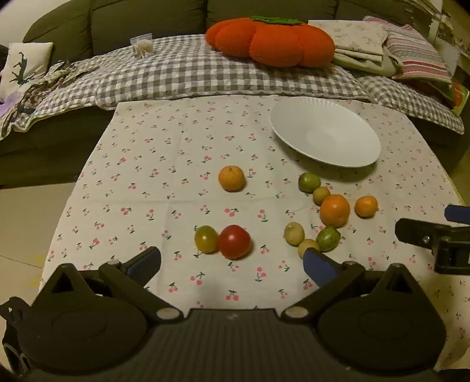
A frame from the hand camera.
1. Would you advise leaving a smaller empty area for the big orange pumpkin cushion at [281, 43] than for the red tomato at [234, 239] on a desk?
No
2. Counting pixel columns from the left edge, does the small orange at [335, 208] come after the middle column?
Yes
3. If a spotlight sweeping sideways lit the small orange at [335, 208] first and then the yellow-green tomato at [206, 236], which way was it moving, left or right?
Left
